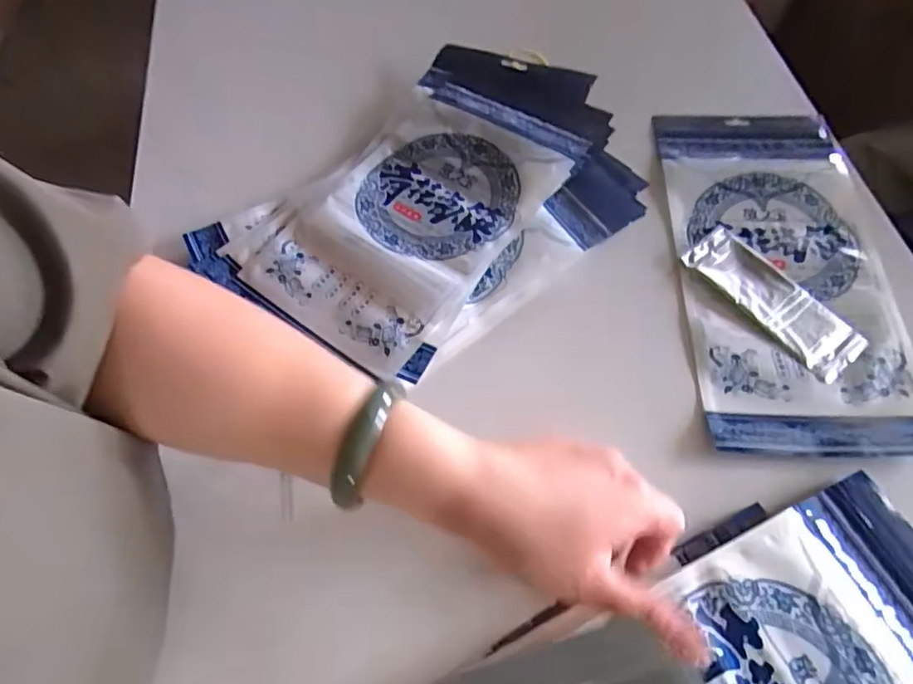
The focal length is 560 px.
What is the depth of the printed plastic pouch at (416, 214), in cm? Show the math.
Opposite edges: (300, 330), (596, 75)
Actual size: about 31.2 cm
Size in the image = sqrt((596 - 300)^2 + (330 - 75)^2) = 391 px
Distance = focal length * actual size / size in the image = 560 * 31.2 / 391 = 44.7 cm
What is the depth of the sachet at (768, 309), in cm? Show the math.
Opposite edges: (701, 239), (848, 364)
Actual size: about 14.2 cm
Size in the image = sqrt((848 - 701)^2 + (364 - 239)^2) = 193 px
Distance = focal length * actual size / size in the image = 560 * 14.2 / 193 = 41.2 cm
